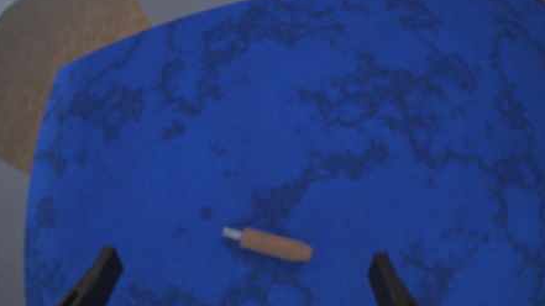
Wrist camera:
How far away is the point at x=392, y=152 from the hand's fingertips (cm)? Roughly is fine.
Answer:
Approximately 10 centimetres.
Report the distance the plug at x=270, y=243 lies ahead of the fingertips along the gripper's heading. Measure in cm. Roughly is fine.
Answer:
Approximately 2 centimetres.
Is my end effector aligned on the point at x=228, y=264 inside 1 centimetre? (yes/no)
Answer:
No.
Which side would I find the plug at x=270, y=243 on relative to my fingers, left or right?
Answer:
Right.
